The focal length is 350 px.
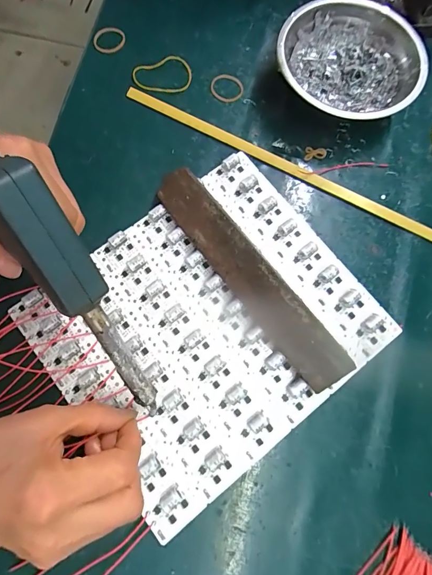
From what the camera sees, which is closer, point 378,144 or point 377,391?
point 377,391

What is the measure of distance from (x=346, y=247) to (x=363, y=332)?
0.073 metres

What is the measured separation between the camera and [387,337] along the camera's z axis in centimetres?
29.3

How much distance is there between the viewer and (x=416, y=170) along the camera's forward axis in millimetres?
330

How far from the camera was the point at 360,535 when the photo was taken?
265mm

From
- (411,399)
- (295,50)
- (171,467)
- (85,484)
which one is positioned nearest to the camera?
(85,484)

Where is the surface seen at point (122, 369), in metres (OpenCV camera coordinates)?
(-0.059, 0.050, 0.218)

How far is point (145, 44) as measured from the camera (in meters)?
0.339

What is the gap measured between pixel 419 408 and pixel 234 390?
0.143 m

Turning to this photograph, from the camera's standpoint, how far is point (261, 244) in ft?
0.989

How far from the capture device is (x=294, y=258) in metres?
0.301

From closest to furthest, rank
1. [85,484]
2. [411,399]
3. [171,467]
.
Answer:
1. [85,484]
2. [171,467]
3. [411,399]

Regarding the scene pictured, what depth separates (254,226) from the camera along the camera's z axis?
30.4 centimetres

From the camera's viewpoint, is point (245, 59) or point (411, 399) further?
point (245, 59)

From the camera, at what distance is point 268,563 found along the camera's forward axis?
0.256m

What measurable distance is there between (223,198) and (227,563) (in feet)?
0.899

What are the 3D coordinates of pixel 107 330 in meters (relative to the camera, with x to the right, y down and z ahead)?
(-0.064, 0.025, 0.205)

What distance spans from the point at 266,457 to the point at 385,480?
0.088m

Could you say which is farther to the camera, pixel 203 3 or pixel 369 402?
pixel 203 3

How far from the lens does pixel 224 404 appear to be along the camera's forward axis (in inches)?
10.64

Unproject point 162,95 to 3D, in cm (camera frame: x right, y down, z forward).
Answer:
(-5.1, -18.0, 31.9)

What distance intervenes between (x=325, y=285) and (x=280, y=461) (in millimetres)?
139

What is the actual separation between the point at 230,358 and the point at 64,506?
14.4cm
